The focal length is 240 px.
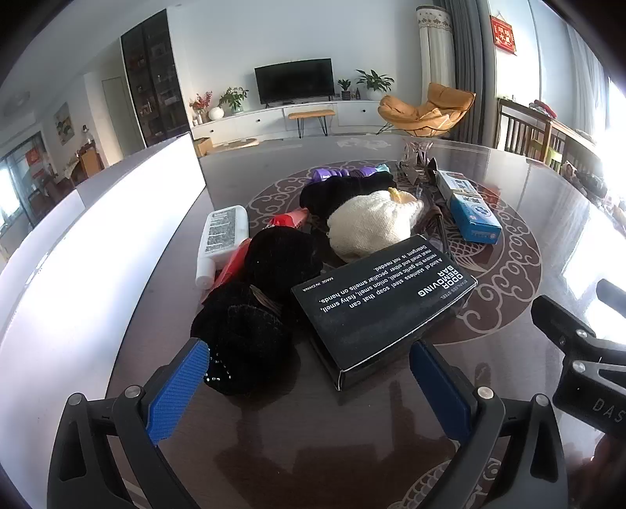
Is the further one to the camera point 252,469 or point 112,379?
point 112,379

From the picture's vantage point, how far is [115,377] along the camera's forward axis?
0.455ft

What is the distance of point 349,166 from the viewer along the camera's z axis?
1.205ft

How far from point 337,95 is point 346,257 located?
3.051 meters

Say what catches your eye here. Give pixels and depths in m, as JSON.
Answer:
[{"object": "white bottle", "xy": [220, 239], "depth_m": 0.225}]

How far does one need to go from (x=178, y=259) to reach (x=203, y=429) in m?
0.180

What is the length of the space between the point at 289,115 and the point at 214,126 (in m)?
1.009

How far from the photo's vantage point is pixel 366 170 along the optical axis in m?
0.282

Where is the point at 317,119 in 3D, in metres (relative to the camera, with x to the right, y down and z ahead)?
(0.122, -1.774, 2.414)

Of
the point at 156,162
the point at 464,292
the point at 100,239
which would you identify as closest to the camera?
the point at 464,292

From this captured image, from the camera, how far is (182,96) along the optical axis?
7.304ft

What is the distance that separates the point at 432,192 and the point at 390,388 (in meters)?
0.265

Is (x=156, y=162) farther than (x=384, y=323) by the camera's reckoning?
Yes

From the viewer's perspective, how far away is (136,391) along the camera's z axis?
0.199ft

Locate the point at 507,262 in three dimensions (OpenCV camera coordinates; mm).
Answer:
(202, -10, 182)

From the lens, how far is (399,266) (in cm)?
14.6

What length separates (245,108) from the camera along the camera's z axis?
2509 mm

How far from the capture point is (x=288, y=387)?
0.442 ft
